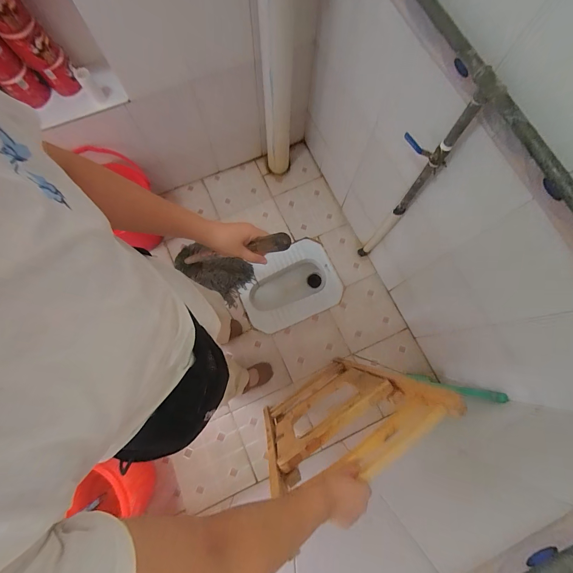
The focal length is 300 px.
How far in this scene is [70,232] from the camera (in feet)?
0.88

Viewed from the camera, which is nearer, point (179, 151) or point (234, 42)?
point (234, 42)

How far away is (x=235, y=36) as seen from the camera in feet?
3.35

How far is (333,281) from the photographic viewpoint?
151.8 cm

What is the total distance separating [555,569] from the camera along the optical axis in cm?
38.4

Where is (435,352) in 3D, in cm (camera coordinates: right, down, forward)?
(61.8, 27.5, 124.4)

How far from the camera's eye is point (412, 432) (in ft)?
1.90

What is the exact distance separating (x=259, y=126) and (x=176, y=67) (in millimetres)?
423

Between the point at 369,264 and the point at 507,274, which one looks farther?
the point at 369,264

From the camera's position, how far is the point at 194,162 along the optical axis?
1535mm

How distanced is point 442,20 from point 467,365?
1018 mm

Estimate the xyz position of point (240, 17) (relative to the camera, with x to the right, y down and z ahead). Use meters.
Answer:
(-0.150, -0.877, 0.977)

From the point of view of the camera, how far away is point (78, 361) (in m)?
0.22

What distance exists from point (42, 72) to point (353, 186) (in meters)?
1.25

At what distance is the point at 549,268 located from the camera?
681 mm

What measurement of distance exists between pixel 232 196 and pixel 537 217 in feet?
4.34

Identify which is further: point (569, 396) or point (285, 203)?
point (285, 203)

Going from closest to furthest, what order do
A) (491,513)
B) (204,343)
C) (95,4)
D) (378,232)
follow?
(204,343) < (491,513) < (95,4) < (378,232)

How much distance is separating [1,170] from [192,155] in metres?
1.42

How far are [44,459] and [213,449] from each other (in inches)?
50.20

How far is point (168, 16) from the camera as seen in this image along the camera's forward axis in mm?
971

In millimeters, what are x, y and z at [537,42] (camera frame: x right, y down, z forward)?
(441, -428, 527)

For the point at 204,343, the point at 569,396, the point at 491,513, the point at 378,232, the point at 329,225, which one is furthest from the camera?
the point at 329,225
